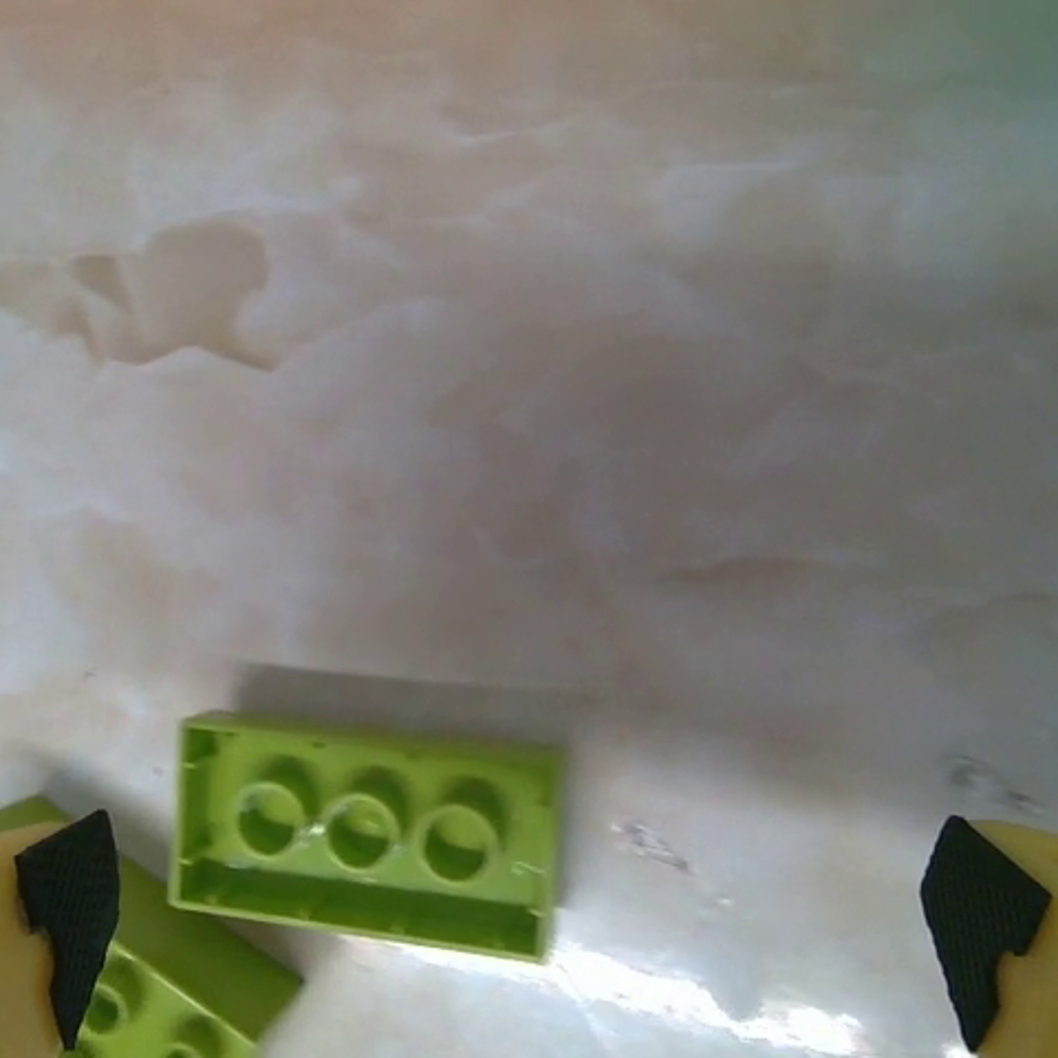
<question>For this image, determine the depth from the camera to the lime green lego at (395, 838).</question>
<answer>The camera sees the lime green lego at (395, 838) at a depth of 14 cm.</answer>
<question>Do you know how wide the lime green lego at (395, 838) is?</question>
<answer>To grasp the lime green lego at (395, 838), the gripper must open about 3 cm.</answer>
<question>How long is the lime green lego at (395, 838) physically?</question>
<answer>The real-world length of the lime green lego at (395, 838) comes to approximately 6 cm.</answer>
